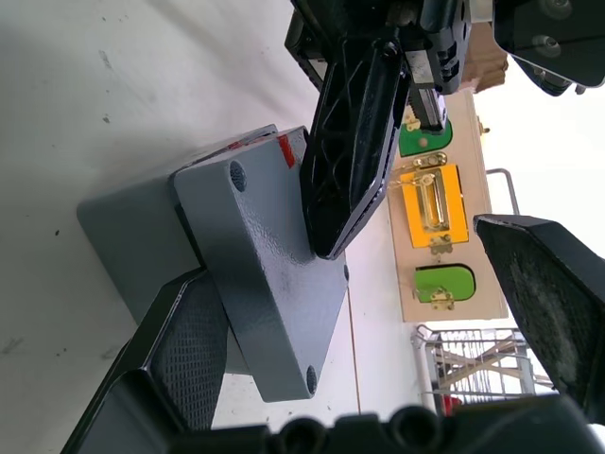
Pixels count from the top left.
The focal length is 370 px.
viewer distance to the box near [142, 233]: 10.0 centimetres
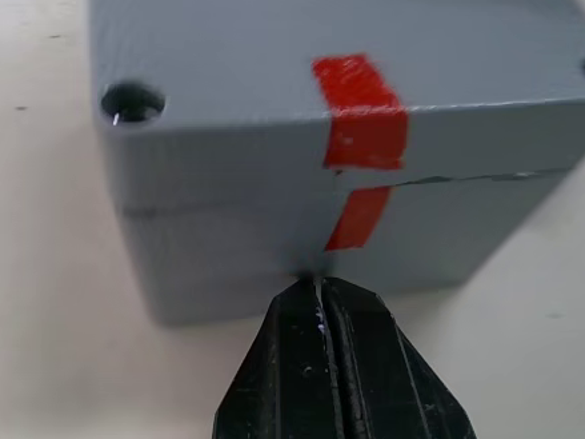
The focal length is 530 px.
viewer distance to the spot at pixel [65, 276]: 10.4 centimetres
